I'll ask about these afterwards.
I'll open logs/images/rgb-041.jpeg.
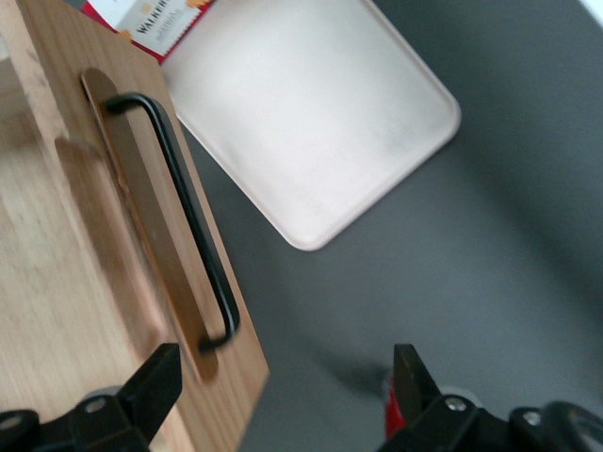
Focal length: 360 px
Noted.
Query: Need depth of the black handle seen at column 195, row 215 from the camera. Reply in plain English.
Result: Approximately 0.202 m.
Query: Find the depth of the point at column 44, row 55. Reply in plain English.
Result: 0.167 m.
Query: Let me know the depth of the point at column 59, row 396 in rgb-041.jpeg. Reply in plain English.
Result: It's roughly 0.313 m from the lens.
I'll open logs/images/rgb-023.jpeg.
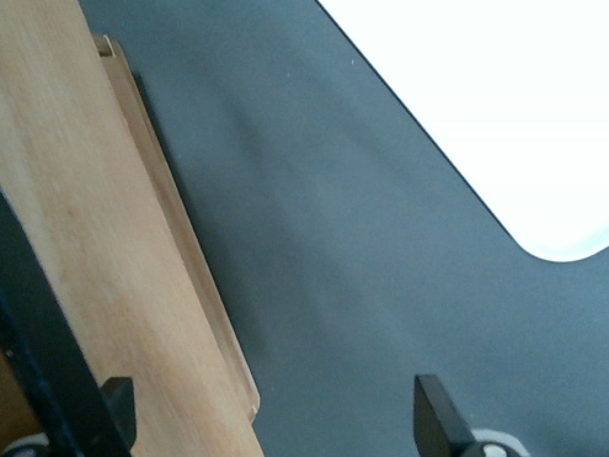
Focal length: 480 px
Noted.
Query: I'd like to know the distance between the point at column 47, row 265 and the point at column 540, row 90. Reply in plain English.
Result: roughly 0.290 m
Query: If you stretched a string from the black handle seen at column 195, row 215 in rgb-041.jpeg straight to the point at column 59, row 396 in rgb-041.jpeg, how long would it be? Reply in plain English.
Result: roughly 0.244 m
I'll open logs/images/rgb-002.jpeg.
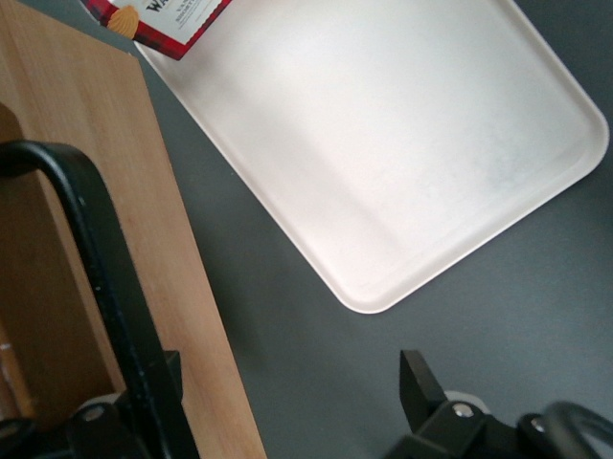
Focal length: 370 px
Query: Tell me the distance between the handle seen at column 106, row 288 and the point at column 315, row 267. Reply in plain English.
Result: I get 0.277 m.
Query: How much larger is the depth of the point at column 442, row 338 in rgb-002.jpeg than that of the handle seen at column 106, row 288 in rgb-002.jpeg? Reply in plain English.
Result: 0.261 m more distance.
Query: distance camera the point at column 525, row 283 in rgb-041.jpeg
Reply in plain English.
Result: Roughly 0.457 m.
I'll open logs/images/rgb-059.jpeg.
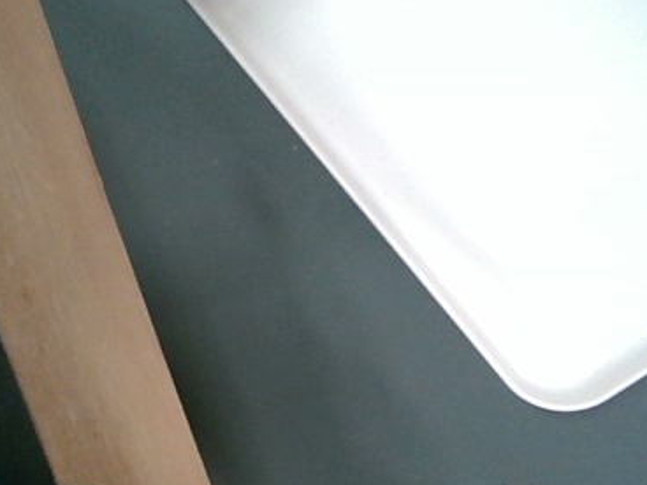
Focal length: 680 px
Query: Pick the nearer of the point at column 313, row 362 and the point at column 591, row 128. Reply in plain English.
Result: The point at column 591, row 128 is nearer the lens.
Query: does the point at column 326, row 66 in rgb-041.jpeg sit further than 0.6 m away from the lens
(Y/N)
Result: N
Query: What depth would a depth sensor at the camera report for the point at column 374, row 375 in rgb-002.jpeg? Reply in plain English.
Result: Close to 0.381 m.
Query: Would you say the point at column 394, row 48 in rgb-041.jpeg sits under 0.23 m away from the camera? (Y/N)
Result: N
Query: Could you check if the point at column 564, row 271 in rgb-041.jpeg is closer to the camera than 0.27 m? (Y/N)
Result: N
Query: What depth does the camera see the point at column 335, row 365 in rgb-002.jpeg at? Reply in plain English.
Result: That's 0.389 m.
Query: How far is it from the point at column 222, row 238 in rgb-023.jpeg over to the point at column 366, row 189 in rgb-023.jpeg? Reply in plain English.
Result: Around 0.131 m, point to point.
